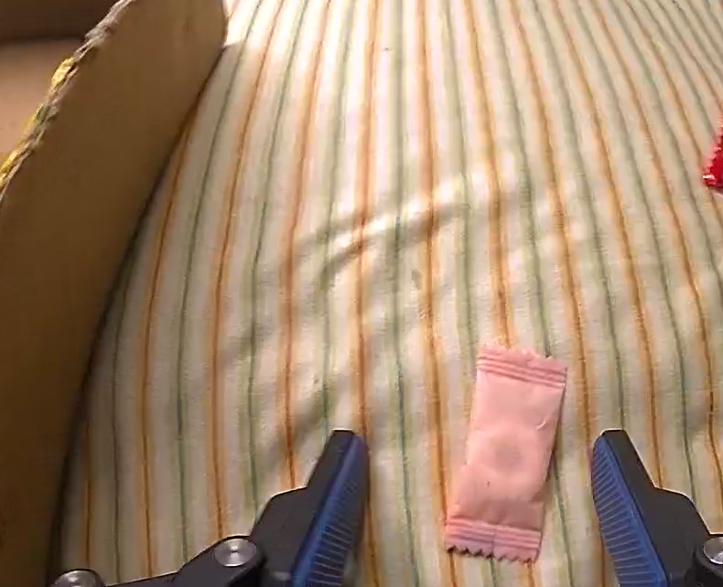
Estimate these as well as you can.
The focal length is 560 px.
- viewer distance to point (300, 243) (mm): 147
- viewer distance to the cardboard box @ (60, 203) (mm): 101
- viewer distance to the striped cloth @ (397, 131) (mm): 164
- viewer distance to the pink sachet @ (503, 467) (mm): 120
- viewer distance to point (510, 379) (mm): 129
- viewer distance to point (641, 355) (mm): 131
